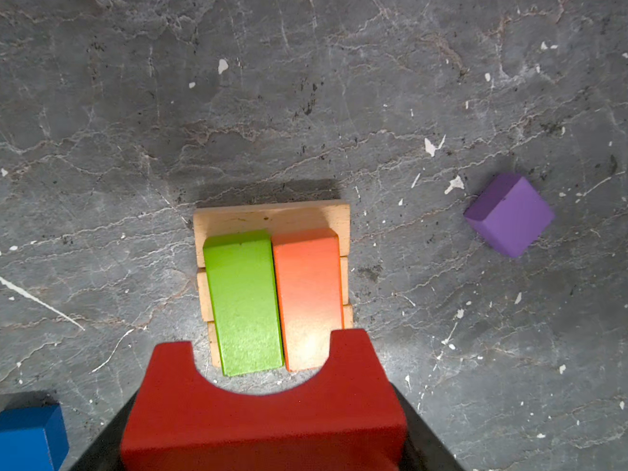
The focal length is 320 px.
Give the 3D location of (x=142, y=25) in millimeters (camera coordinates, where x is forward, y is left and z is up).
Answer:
(130, 76, 88)

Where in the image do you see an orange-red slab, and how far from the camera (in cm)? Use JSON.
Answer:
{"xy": [306, 292], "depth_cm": 14.9}

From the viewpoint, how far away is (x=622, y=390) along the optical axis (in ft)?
0.822

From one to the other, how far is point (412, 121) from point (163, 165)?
126 millimetres

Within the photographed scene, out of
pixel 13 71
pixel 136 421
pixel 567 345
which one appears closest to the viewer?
pixel 136 421

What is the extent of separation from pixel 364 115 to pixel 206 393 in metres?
0.137

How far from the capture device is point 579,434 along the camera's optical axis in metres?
0.252

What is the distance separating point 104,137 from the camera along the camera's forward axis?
137mm

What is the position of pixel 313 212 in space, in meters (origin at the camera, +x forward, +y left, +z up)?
(0.155, 0.001, 0.011)

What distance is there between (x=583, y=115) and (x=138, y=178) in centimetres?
23.5

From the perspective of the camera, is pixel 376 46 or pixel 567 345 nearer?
pixel 376 46

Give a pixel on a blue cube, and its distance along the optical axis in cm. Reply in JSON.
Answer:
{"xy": [27, 440], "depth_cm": 14.9}

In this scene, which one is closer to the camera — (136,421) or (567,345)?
(136,421)

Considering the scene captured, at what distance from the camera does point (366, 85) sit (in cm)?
16.0

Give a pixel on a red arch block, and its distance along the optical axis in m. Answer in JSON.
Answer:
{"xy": [263, 435], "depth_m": 0.068}

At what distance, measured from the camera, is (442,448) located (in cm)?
7.9

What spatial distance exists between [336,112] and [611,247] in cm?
18.5

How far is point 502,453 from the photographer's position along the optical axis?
0.242 m

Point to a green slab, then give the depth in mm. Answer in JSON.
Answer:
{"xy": [242, 301], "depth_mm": 143}

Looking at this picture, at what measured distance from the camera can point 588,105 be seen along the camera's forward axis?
191 mm

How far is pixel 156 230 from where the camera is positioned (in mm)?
153
